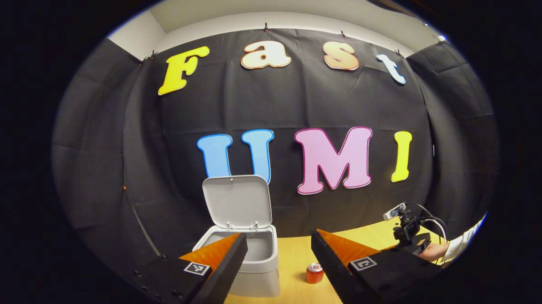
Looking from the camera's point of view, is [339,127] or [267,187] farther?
[339,127]

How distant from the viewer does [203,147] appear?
2.013 ft

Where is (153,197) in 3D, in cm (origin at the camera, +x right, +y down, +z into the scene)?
(-63.9, 26.6, 59.1)

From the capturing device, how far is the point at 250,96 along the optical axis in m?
0.602

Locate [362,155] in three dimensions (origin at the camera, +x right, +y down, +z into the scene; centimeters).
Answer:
(41.0, 1.7, 58.8)

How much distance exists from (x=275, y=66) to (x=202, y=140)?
50.5 centimetres

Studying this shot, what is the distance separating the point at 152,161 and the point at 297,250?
0.902 meters

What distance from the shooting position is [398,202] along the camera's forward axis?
0.599 m

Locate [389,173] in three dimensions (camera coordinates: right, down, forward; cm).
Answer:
(60.6, 11.7, 58.8)

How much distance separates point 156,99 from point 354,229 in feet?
4.528

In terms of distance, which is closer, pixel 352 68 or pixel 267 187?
pixel 267 187

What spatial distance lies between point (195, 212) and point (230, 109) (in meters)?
0.601

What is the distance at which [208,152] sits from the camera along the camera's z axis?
2.016ft

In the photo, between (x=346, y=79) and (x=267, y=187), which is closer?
(x=267, y=187)

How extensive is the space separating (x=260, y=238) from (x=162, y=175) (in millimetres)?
603

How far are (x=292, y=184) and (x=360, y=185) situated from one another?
328 millimetres

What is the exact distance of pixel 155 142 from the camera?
0.618 m

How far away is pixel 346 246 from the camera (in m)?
0.088

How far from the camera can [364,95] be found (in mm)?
575

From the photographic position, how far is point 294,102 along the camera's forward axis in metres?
0.599

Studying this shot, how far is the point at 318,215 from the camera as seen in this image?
632 millimetres
